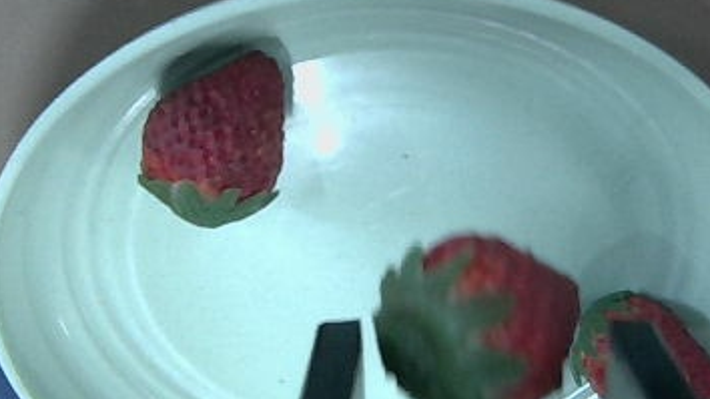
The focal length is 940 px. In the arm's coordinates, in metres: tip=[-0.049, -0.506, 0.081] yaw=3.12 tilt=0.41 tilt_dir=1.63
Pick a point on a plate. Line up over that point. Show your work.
Plate: at (460, 105)
Where the gripper would land: (462, 124)
Offset right in the picture ≈ -0.001 m
Offset up in the picture ≈ 0.006 m
Picture right, in the arm's axes = (cos(yaw), sin(yaw)) = (cos(3.12), sin(3.12)) = (-1.000, 0.022)
Picture up, in the arm's axes = (-sin(yaw), cos(yaw)) = (-0.022, -1.000)
Move = offset right · picture right + offset up · picture up = -0.001 · (-1.000, 0.022) + 0.006 · (-0.022, -1.000) = (0.001, -0.006) m
New position = tip + move = (-0.049, -0.506) + (0.001, -0.006) = (-0.048, -0.512) m
Distance to move = √(0.001² + (-0.006)²) = 0.006 m
Lined up before moving (within 0.02 m)? 0.006 < 0.02, so yes
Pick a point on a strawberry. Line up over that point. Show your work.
Strawberry: at (474, 321)
Where the gripper would land: (462, 124)
Offset right in the picture ≈ -0.003 m
Offset up in the picture ≈ 0.018 m (measured parallel to the ground, though from here the point appears below the landing spot)
Picture right, in the arm's axes = (cos(yaw), sin(yaw)) = (cos(3.12), sin(3.12)) = (-1.000, 0.022)
Picture up, in the arm's axes = (-sin(yaw), cos(yaw)) = (-0.022, -1.000)
Move = offset right · picture right + offset up · picture up = -0.003 · (-1.000, 0.022) + 0.018 · (-0.022, -1.000) = (0.003, -0.018) m
New position = tip + move = (-0.049, -0.506) + (0.003, -0.018) = (-0.046, -0.524) m
Distance to move = √(0.003² + (-0.018)²) = 0.018 m
Lined up before moving (within 0.02 m)? 0.018 < 0.02, so yes
